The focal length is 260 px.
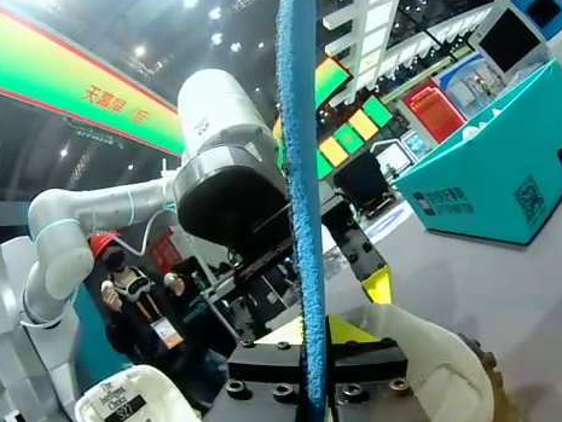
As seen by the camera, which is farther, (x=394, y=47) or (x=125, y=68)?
(x=394, y=47)

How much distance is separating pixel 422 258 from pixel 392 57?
30.135 ft

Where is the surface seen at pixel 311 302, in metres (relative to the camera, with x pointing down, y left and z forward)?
(0.025, -0.008, 0.067)

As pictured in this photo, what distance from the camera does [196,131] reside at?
0.25 m

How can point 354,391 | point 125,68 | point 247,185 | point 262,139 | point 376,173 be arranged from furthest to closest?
point 376,173
point 125,68
point 262,139
point 247,185
point 354,391

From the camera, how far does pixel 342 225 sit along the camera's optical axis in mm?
178

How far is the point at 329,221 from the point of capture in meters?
0.18

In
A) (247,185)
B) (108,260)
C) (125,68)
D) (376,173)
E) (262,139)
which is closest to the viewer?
(247,185)

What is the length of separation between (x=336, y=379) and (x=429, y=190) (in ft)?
1.33

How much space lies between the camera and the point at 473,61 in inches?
198.85

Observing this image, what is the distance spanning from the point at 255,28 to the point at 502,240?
679.8 centimetres

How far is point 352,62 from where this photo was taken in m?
7.13

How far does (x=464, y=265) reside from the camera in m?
0.28

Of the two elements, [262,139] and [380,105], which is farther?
[380,105]

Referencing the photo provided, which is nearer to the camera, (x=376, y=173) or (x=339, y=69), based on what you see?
(x=376, y=173)

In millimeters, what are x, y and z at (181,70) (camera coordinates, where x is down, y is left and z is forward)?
(-3351, 2485, 5195)

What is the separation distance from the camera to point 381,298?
14.2 cm

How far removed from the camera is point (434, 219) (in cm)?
44.3

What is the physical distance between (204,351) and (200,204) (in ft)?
4.70

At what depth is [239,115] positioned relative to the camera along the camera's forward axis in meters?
0.24

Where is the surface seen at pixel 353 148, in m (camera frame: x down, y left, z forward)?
(-1.903, -2.121, 7.286)

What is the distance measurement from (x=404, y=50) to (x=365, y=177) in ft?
16.95

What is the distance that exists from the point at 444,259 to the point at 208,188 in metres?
0.37
